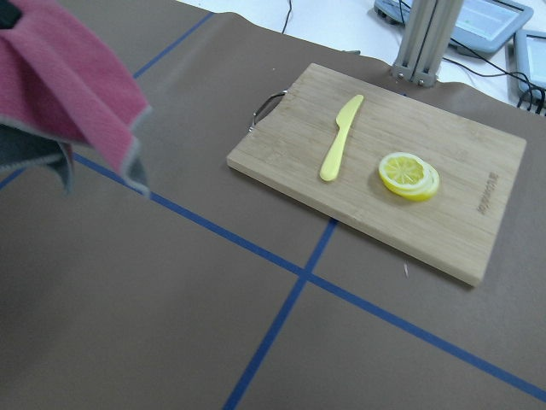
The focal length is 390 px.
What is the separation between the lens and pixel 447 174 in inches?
19.41

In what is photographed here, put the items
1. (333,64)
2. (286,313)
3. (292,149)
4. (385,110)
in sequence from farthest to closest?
(333,64) → (385,110) → (292,149) → (286,313)

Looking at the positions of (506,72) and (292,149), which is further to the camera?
(506,72)

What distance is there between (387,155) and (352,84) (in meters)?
0.165

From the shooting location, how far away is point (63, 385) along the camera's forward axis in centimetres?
36.5

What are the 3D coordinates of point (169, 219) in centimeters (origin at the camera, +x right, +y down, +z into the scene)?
(-12.6, 1.9, 47.3)

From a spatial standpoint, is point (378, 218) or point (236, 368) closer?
point (236, 368)

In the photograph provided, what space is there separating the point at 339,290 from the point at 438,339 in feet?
0.350

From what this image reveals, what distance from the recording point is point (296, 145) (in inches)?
20.63

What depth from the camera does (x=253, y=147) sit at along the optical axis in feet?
1.716

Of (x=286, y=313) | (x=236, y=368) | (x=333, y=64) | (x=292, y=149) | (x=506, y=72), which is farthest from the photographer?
(x=506, y=72)

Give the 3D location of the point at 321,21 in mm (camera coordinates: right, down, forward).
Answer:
(110, -424, 919)

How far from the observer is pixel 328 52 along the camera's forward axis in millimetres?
668

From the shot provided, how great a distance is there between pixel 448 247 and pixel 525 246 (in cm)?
9.6

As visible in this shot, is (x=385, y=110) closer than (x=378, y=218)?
No

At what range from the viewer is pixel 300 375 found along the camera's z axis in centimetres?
37.0

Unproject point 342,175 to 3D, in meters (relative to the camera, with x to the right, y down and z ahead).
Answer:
(0.086, -0.035, 0.493)

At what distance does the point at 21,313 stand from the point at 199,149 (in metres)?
0.280

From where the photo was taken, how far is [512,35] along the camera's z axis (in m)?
0.830

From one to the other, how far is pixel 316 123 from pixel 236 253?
220 mm

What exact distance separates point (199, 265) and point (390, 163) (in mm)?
257

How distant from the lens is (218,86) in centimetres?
61.8

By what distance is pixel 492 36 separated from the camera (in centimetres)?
82.3
